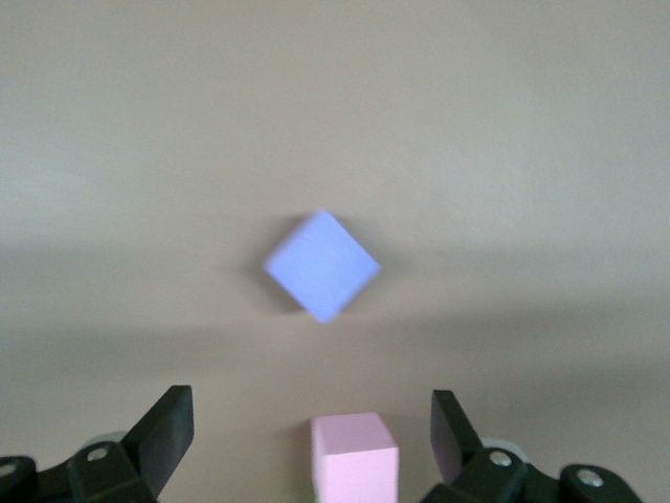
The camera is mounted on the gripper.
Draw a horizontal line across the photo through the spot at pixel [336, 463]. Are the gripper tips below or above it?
In the photo, the gripper tips are above the spot at pixel [336, 463].
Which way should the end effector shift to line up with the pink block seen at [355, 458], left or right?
Right, I think.
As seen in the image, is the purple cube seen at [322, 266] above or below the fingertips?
In the image, the purple cube seen at [322, 266] is above the fingertips.
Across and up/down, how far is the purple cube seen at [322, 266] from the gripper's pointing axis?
Go 0.1 cm to the left and 4.3 cm up.
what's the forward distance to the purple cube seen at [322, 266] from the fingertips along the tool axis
Looks like 13.5 cm.
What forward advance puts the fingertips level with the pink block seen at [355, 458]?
14.1 cm from the fingertips.
